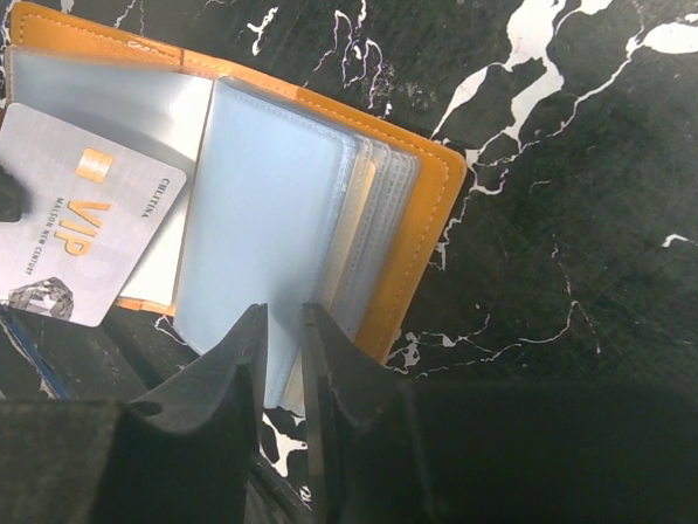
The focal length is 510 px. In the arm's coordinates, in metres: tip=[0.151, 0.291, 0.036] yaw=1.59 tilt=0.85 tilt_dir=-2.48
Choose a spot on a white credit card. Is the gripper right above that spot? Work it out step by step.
White credit card: pixel (47, 266)
Where the gripper would land: (289, 311)
Error right in the image ≈ -0.086 m
Error up in the image ≈ 0.007 m
Image right, in the arm's axes = (cos(yaw), sin(yaw)) = (cos(1.59), sin(1.59)) = (-0.019, 1.000)
Image up, in the arm's axes = (-sin(yaw), cos(yaw)) = (-1.000, -0.019)
Move = error right · image right + error up · image up = -0.086 · (-0.019, 1.000) + 0.007 · (-1.000, -0.019) = (-0.005, -0.086) m
Goal = tip + move = (0.151, 0.291) + (-0.005, -0.086) = (0.146, 0.205) m
Length of the move = √((-0.005)² + (-0.086)²) = 0.086 m
Lined up (within 0.02 m)? 0.086 ≥ 0.02, so no
